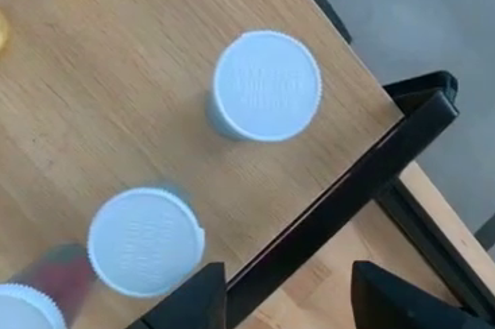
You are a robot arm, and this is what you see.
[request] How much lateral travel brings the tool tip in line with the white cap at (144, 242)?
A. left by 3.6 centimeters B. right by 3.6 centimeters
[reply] A
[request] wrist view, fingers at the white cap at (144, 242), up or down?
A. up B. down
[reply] A
